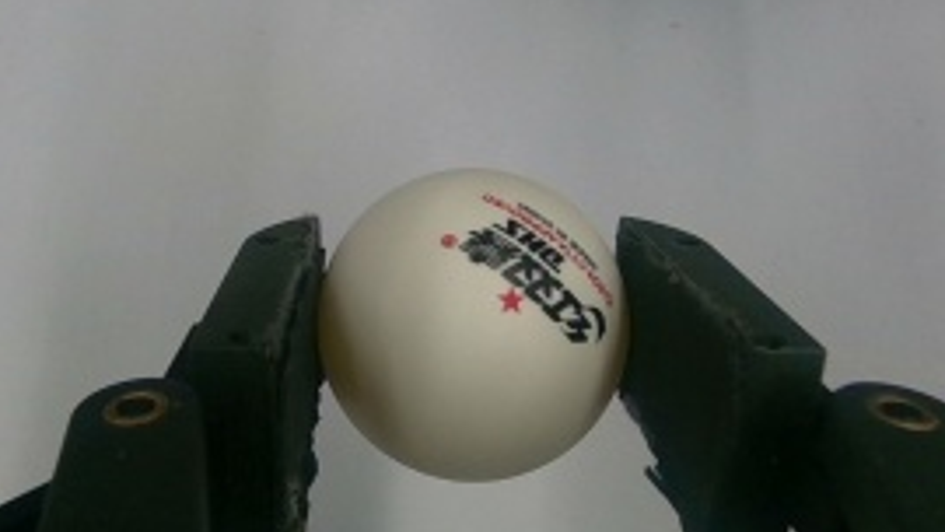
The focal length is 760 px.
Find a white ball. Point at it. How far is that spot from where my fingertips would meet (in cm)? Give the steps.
Where the fingertips would meet: pixel (467, 281), depth ~ 11.4 cm
White ball: pixel (470, 292), depth ~ 7.1 cm
Forward = object depth - fingertip depth = 7.1 - 11.4 = -4.3 cm
Right of the fingertips ~ -0.3 cm
Down from the fingertips ~ -0.2 cm
Straight-line distance = sqrt(forward**2 + right**2 + down**2) = sqrt((-4.3)**2 + (-0.3)**2 + (-0.2)**2) = 4.3 cm
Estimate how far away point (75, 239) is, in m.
0.245
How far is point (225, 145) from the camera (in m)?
0.250
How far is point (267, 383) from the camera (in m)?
0.069
